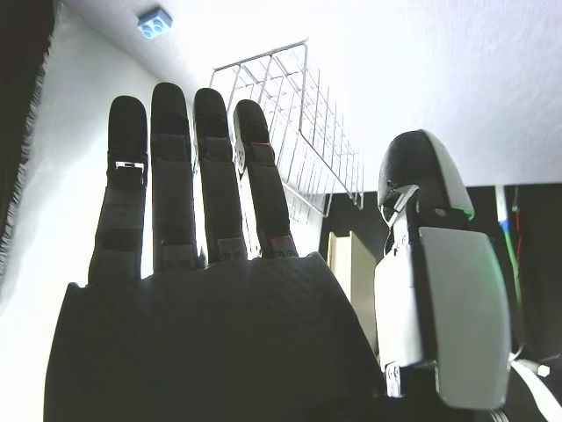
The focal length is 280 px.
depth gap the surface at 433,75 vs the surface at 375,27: 4.5 centimeters
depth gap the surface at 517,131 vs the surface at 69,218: 6.8 centimeters
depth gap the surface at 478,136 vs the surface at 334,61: 9.2 centimeters
